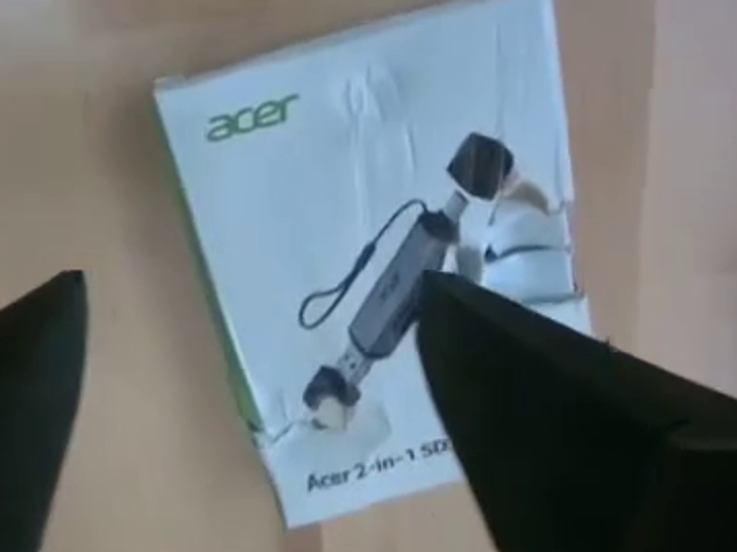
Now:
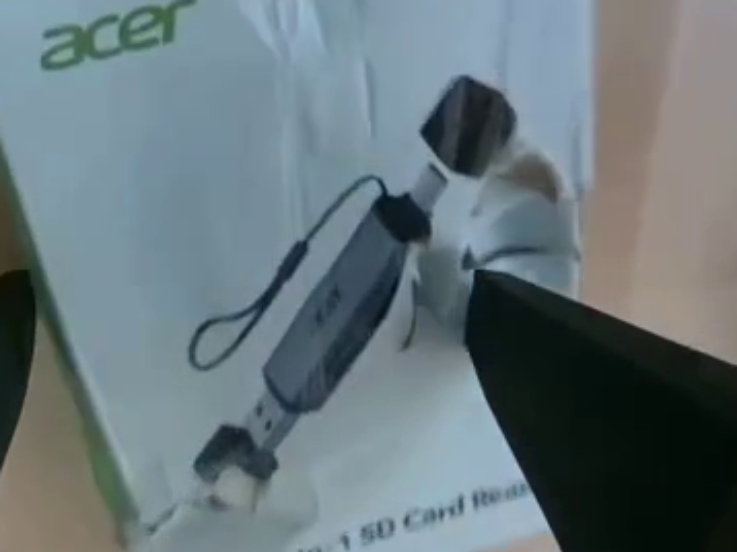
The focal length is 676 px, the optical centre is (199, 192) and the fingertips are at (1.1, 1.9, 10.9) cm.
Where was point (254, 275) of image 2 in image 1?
[340, 264]
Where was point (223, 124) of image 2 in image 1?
[318, 170]
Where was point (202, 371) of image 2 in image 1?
[308, 330]
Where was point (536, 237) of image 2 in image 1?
[537, 238]
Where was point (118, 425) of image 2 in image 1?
[251, 368]
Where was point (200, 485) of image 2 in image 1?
[307, 410]
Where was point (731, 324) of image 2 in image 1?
[724, 306]
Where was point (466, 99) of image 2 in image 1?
[476, 148]
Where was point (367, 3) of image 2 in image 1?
[407, 90]
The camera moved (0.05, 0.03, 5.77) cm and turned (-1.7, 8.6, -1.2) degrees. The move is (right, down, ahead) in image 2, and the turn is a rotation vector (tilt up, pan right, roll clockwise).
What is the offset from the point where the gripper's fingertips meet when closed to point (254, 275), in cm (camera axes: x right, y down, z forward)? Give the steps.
Match in image 1: (340, 264)
Lens distortion: small
Without the rotation = (340, 264) rotated by (1.7, -8.6, 1.2) degrees = (235, 244)
Disparity in y = 244 - 275 = -31 px
Pixels from centre = 244 - 192 = 52 px
Depth = (focal length * move down - pixels from centre * move ahead) / disparity = (676 * 0.03 - 52 * 5.77) / (-31) = (20.28 - 300.04) / (-31) = -279.76 / (-31) = 9.0 cm
Right of the camera = (x - centre x) * depth / focal length = (254 - 199) * 9.0 / 676 = 0.7 cm
Down from the camera = (y - centre y) * depth / focal length = (275 - 192) * 9.0 / 676 = 1.1 cm
Offset = (right, down, depth) - fingertips = (0.7, 1.1, 9.0) - (1.1, 1.9, 10.9) = (-0.4, -0.8, -1.9) cm
Would closing now pinch that exact spot? maybe
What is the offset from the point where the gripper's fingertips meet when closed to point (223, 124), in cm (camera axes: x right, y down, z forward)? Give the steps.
Match in image 1: (318, 170)
Lens distortion: small
Without the rotation = (318, 170) rotated by (1.7, -8.6, 1.2) degrees = (216, 152)
Disparity in y = 152 - 124 = 28 px
Pixels from centre = 152 - 192 = -40 px
Depth = (focal length * move down - pixels from centre * move ahead) / disparity = (676 * 0.03 - (-40) * 5.77) / 28 = (20.28 - (-230.8)) / 28 = 251.08 / 28 = 9.0 cm
Right of the camera = (x - centre x) * depth / focal length = (223 - 199) * 9.0 / 676 = 0.3 cm
Down from the camera = (y - centre y) * depth / focal length = (124 - 192) * 9.0 / 676 = -0.9 cm
Offset = (right, down, depth) - fingertips = (0.3, -0.9, 9.0) - (1.1, 1.9, 10.9) = (-0.8, -2.8, -1.9) cm
Would closing now pinch that exact spot? no
